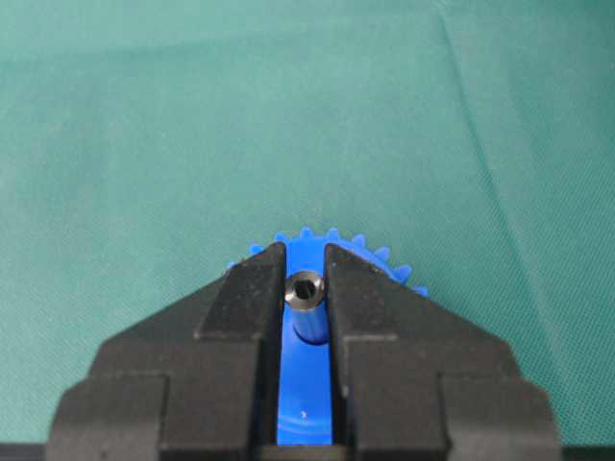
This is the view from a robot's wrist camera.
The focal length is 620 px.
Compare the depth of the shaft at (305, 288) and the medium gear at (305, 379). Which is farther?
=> medium gear
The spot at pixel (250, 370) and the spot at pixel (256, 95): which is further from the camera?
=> spot at pixel (256, 95)
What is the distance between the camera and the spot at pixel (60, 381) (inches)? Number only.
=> 8.9
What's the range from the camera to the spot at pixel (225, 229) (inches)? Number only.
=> 9.9
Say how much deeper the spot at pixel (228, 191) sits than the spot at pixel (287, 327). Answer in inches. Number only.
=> 2.8
